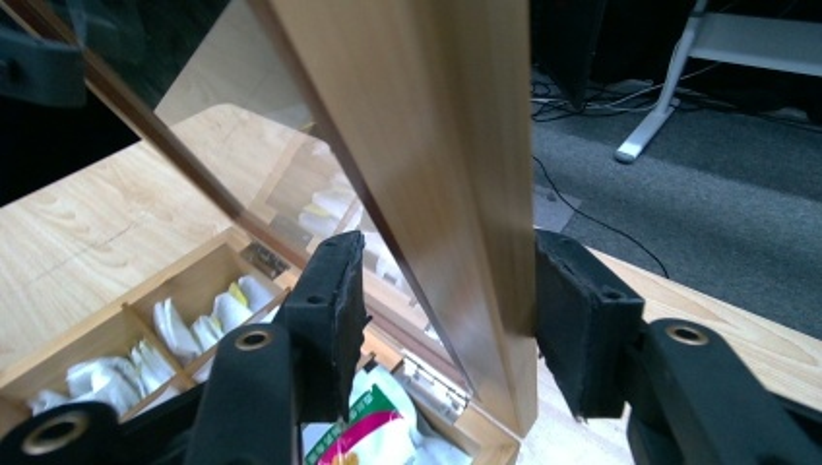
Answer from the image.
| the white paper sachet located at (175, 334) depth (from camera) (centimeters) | 24.5 |
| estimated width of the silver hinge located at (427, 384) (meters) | 0.015 |
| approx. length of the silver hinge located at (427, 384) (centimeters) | 3.6 |
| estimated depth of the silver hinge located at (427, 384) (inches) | 8.0 |
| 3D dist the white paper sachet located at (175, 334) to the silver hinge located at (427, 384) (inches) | 6.0 |
